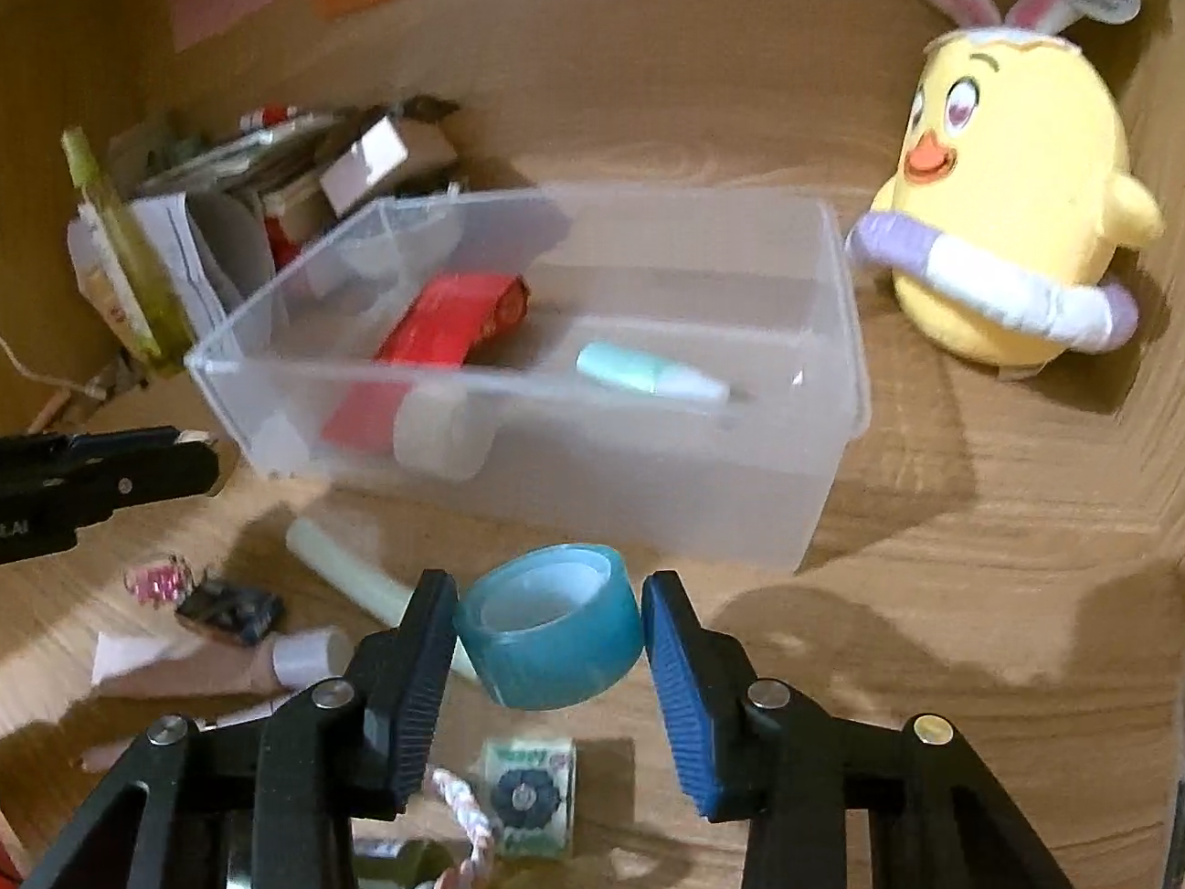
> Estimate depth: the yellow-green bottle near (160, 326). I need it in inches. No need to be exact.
roughly 14 in
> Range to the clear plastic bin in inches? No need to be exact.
roughly 11 in
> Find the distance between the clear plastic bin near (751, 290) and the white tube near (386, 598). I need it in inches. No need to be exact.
roughly 9 in
